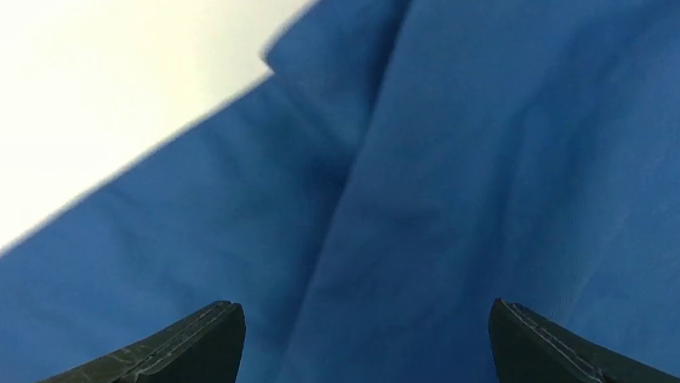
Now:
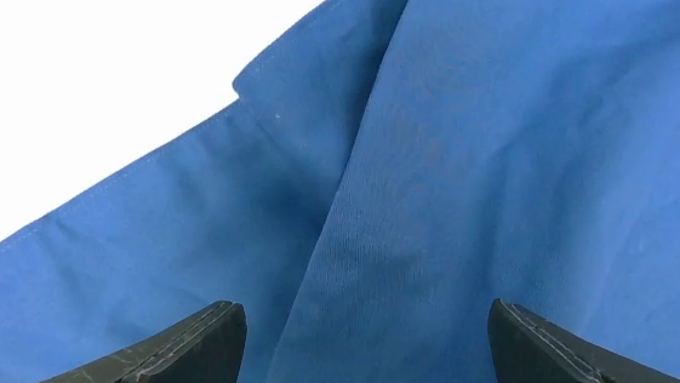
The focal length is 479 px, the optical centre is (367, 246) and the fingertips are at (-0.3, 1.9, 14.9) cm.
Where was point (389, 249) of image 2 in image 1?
[408, 206]
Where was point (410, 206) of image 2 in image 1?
[428, 166]
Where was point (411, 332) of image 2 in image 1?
[434, 284]
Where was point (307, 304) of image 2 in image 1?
[332, 259]
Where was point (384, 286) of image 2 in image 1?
[404, 241]
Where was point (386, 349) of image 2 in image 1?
[410, 300]
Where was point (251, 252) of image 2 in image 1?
[283, 213]
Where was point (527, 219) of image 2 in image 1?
[541, 175]
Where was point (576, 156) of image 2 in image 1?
[589, 114]
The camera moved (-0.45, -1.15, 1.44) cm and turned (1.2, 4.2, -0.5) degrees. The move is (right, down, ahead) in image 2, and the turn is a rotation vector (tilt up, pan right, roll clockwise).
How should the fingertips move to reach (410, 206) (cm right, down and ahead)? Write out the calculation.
Same point in image 1: (428, 166)
Lens distortion: small
Corrected for the turn = (428, 166) rotated by (-1.2, -4.2, 0.5) degrees = (393, 177)
Parallax in y = 177 - 206 = -29 px
Pixels from centre = 177 - 246 = -69 px
Depth = (focal length * move down - pixels from centre * move ahead) / parallax = (479 * (-1.15) - (-69) * 1.44) / (-29) = (-550.85 - (-99.36)) / (-29) = -451.49 / (-29) = 15.6 cm
Right of the camera = (x - centre x) * depth / focal length = (410 - 367) * 15.6 / 479 = 1.4 cm
Down from the camera = (y - centre y) * depth / focal length = (206 - 246) * 15.6 / 479 = -1.3 cm
Offset = (right, down, depth) - fingertips = (1.4, -1.3, 15.6) - (-0.3, 1.9, 14.9) = (1.7, -3.2, 0.7) cm
Would the fingertips close on that exact spot? no
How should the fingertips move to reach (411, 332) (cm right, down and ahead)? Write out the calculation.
Same point in image 1: (434, 284)
Lens distortion: small
Corrected for the turn = (434, 284) rotated by (-1.2, -4.2, 0.5) degrees = (398, 294)
Parallax in y = 294 - 332 = -38 px
Pixels from centre = 294 - 246 = 48 px
Depth = (focal length * move down - pixels from centre * move ahead) / parallax = (479 * (-1.15) - 48 * 1.44) / (-38) = (-550.85 - 69.12) / (-38) = -619.97 / (-38) = 16.3 cm
Right of the camera = (x - centre x) * depth / focal length = (411 - 367) * 16.3 / 479 = 1.5 cm
Down from the camera = (y - centre y) * depth / focal length = (332 - 246) * 16.3 / 479 = 2.9 cm
Offset = (right, down, depth) - fingertips = (1.5, 2.9, 16.3) - (-0.3, 1.9, 14.9) = (1.8, 1.0, 1.4) cm
Would the fingertips close on that exact spot? maybe
